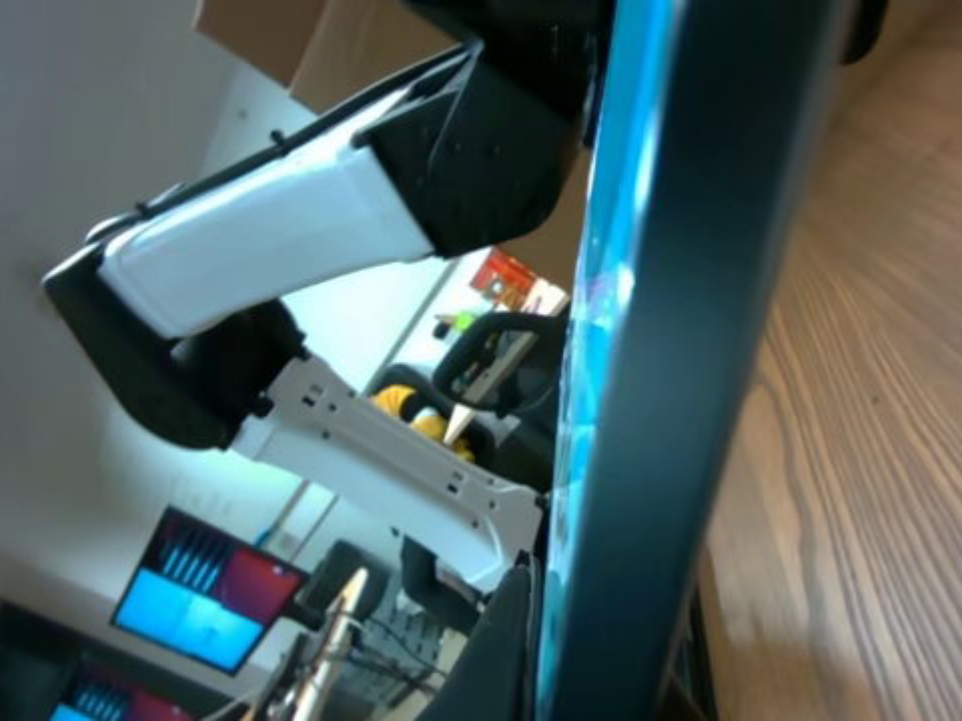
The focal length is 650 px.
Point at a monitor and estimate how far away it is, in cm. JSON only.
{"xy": [213, 589], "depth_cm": 145.8}
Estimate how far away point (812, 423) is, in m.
0.521
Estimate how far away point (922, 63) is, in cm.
69.1
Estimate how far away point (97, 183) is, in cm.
240.2
